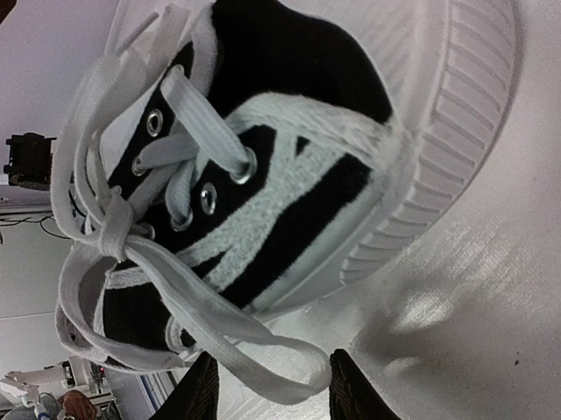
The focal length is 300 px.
[INFO] sensor-to-shoe seen at (307, 133) distance: 5.4 centimeters
[INFO] lateral move to align with the shoe seen at (307, 133): right 0.4 centimeters
